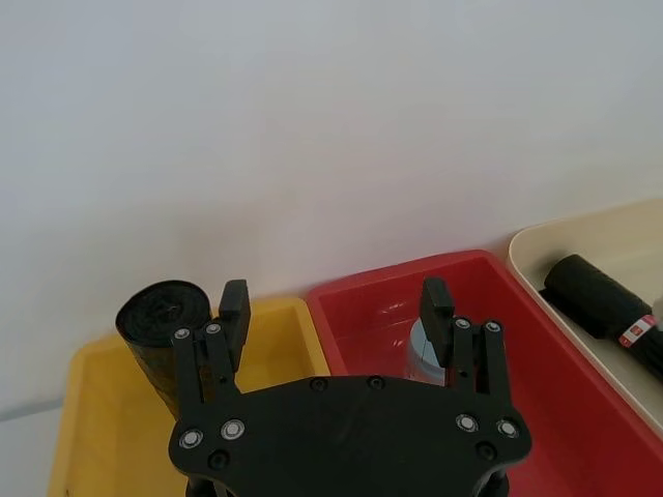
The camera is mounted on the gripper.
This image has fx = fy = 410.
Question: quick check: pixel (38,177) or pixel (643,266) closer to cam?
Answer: Pixel (38,177)

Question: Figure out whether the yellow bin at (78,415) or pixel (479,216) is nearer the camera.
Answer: The yellow bin at (78,415)

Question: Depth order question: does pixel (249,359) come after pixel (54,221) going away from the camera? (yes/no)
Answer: Yes

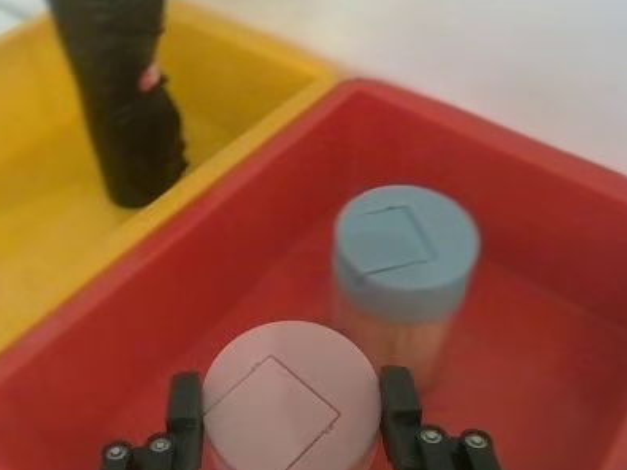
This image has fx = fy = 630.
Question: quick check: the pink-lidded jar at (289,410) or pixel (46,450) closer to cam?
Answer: The pink-lidded jar at (289,410)

